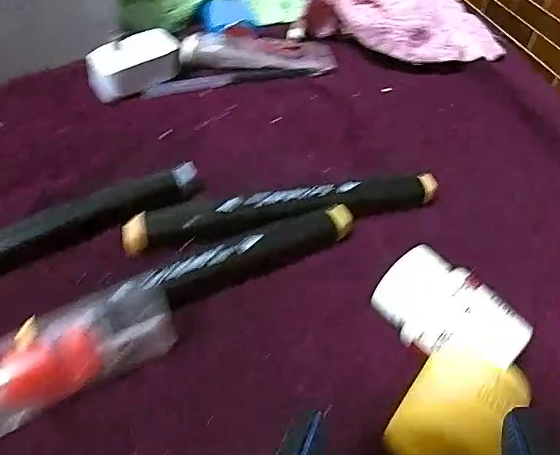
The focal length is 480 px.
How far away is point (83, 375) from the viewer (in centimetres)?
15.8

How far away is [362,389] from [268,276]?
0.203ft

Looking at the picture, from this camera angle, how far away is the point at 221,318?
0.186m

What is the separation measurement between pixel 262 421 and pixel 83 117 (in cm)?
21.3

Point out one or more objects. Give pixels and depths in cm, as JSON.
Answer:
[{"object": "yellow-capped bottle", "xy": [455, 398], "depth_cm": 12.8}, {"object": "maroon cloth", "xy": [486, 149], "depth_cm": 27.4}]

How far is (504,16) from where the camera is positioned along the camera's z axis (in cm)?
91.2

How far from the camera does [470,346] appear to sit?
0.143 meters

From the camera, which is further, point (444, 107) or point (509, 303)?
point (444, 107)

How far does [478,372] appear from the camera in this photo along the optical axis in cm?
13.3

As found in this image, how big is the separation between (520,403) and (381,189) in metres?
0.123

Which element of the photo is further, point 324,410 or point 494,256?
point 494,256

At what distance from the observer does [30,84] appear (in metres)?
0.295

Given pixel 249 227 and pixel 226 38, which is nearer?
pixel 249 227

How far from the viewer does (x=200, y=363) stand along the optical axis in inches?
6.78

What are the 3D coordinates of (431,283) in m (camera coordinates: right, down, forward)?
(0.054, 0.019, 0.162)

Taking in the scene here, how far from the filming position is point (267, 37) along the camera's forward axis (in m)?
0.341

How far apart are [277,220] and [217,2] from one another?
0.232 m

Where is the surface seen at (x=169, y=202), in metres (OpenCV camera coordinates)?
(-0.052, -0.012, 0.221)
